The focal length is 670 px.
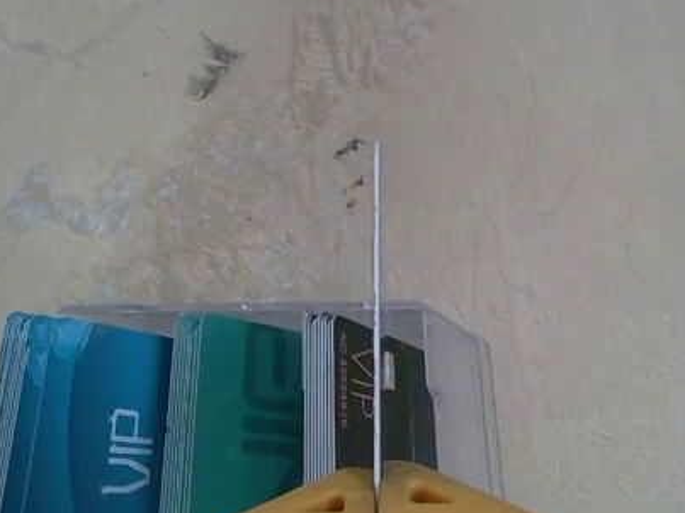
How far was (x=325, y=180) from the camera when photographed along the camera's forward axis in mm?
257

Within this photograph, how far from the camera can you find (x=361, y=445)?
170 mm

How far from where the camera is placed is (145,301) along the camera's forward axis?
250 millimetres

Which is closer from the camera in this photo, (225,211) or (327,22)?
(225,211)

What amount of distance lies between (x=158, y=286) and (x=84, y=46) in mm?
130

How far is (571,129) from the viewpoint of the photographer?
0.814 feet

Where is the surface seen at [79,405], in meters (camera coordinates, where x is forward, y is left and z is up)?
(0.165, 0.065, -0.037)

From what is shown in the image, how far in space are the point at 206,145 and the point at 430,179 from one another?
0.306ft

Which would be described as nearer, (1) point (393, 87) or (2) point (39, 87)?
(1) point (393, 87)

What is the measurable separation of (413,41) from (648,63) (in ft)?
0.308

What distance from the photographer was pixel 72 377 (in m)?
0.166

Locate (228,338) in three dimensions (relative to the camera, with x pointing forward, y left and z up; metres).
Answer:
(0.180, 0.030, -0.022)

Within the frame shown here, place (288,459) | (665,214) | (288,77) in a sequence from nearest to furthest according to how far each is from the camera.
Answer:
(288,459) < (665,214) < (288,77)

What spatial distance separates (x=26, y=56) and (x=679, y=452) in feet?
1.025

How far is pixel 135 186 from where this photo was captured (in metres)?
0.271

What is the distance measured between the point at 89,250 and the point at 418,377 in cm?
14.9

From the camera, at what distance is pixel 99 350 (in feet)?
0.566

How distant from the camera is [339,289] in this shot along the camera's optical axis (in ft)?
0.783

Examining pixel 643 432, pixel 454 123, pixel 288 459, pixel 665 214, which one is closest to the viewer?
pixel 288 459

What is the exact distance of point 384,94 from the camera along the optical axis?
26.8 cm

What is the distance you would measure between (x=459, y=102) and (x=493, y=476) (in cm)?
14.1

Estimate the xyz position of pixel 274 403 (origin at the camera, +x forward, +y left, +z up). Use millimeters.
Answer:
(180, 18, -40)

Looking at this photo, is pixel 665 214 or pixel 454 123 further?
pixel 454 123
